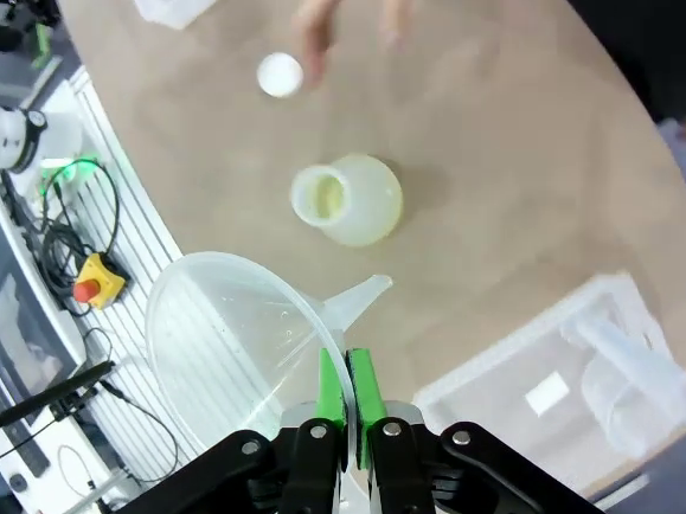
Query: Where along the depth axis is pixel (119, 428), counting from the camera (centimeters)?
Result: Roughly 80 cm
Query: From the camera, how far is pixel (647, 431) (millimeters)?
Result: Roughly 396 mm
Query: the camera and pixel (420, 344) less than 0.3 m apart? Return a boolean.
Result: False
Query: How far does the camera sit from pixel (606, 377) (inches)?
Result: Roughly 18 in
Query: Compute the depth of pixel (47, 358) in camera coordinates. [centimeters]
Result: Roughly 75 cm
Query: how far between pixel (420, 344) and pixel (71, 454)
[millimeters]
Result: Roughly 860 mm
